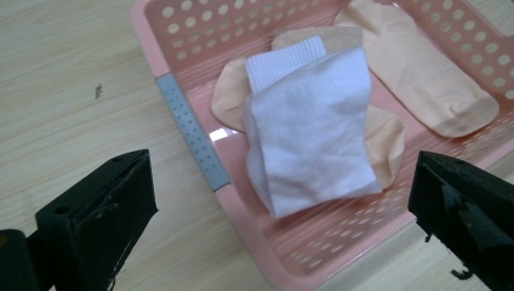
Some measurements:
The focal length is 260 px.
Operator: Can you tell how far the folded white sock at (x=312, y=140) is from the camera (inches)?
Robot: 7.2 in.
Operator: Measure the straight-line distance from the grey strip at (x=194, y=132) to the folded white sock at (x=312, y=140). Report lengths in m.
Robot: 0.081 m or so.
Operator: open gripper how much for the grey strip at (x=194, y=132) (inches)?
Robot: roughly 0.4 in
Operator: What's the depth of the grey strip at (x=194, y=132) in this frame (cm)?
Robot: It's about 15.1 cm away.
